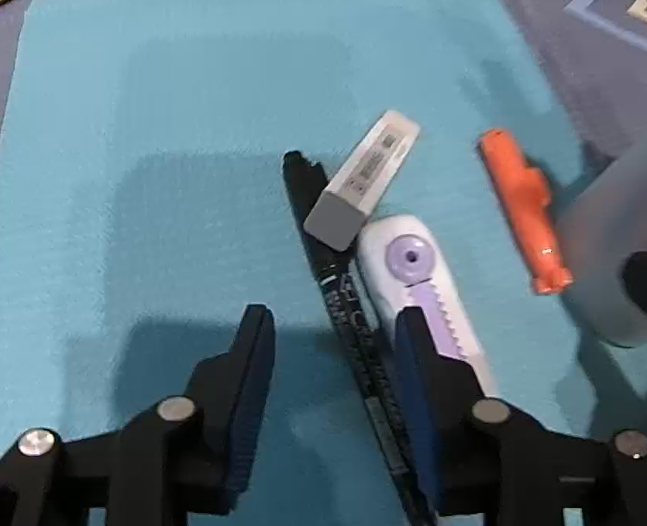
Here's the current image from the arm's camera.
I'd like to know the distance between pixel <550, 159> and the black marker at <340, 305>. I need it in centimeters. 11 centimeters.
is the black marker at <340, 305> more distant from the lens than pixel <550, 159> No.
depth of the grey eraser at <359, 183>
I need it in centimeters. 15 centimeters.
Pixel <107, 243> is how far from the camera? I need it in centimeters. 15 centimeters.
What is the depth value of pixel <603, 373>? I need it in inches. 6 inches.
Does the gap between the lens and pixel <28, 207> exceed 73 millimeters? Yes.
